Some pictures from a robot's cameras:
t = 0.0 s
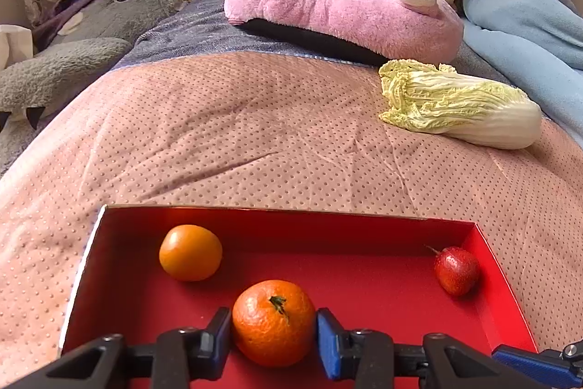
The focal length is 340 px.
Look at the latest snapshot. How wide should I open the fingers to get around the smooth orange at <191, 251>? Just about 3.3 centimeters.
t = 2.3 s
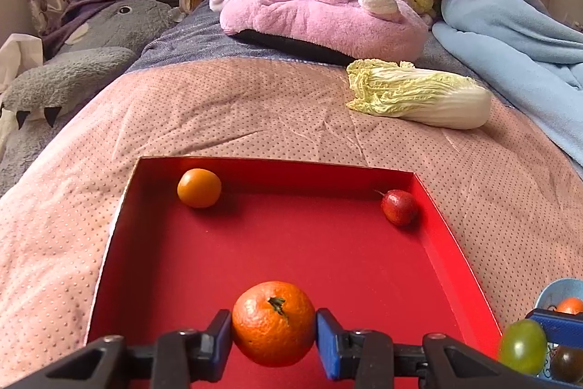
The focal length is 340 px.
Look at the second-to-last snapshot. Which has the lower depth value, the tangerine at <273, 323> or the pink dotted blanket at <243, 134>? Looks like the tangerine.
